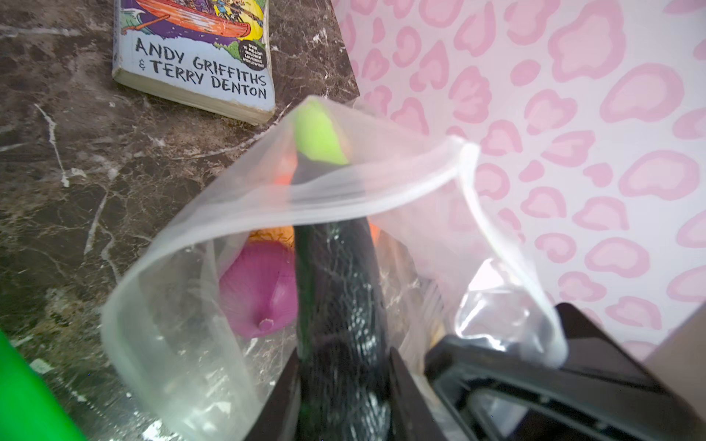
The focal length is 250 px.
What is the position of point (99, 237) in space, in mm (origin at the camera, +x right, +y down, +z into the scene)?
(-185, 12, 188)

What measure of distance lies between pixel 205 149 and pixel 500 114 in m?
0.453

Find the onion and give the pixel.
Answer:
[259, 290]

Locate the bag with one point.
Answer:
(172, 305)

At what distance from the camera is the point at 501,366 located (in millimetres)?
80

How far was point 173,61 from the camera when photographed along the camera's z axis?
0.711 ft

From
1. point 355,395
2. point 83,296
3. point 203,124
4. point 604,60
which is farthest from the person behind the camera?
point 604,60

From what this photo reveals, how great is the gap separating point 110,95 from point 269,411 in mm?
263

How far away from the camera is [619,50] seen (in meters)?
0.322

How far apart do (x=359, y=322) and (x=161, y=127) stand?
9.98 inches

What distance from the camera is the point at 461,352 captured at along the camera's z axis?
8.2 cm

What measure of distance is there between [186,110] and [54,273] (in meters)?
0.160

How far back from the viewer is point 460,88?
0.439 meters

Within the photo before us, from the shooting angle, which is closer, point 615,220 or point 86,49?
point 86,49

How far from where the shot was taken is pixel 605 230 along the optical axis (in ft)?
1.311

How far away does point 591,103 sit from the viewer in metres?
0.354

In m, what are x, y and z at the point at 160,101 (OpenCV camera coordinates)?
(-0.168, -0.102, 0.227)

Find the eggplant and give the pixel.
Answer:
(336,290)

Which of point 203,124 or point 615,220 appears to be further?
point 615,220

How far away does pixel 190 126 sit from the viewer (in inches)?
9.55
